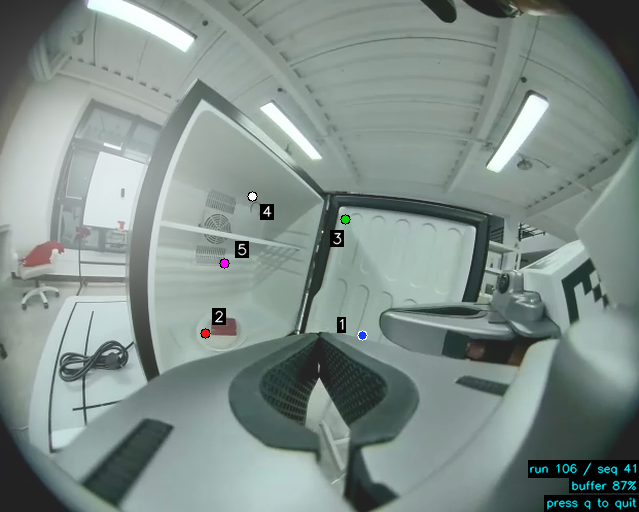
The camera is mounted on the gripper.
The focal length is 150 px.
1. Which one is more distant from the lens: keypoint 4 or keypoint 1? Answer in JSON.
{"estimate": "keypoint 4"}
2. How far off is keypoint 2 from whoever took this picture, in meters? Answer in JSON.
{"estimate_m": 0.303}
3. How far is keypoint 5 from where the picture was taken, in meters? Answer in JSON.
{"estimate_m": 0.431}
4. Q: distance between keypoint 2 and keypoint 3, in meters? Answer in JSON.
{"estimate_m": 0.460}
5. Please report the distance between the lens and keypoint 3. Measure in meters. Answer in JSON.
{"estimate_m": 0.417}
